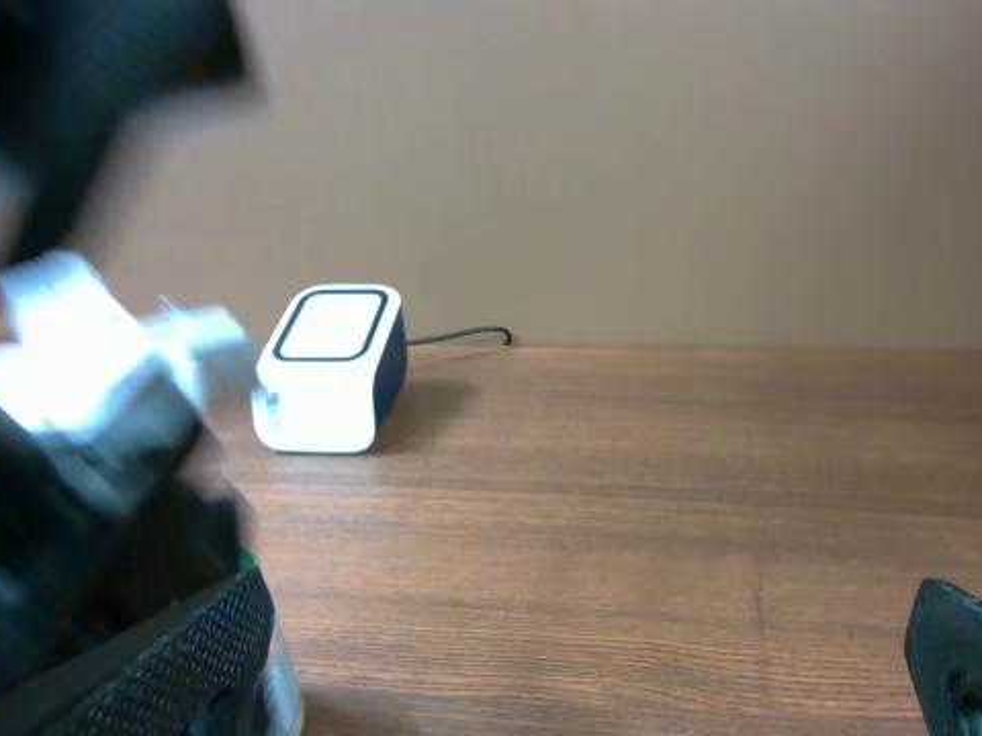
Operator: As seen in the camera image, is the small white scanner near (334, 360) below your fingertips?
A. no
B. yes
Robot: A.
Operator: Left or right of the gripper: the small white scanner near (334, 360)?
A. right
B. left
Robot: B.
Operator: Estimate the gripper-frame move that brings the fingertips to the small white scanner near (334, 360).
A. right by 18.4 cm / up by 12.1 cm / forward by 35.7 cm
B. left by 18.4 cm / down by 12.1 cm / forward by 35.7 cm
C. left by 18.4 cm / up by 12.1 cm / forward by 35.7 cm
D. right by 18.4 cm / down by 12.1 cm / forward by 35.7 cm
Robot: B.
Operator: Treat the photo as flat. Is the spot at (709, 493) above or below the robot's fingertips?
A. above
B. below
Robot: A.
